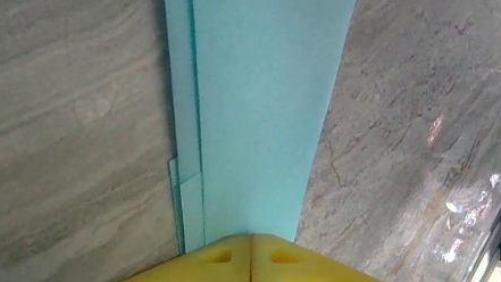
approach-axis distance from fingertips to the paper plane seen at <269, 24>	0.5 inches
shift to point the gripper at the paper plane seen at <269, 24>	right by 0.2 inches, up by 1.9 inches
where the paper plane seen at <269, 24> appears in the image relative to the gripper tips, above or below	above
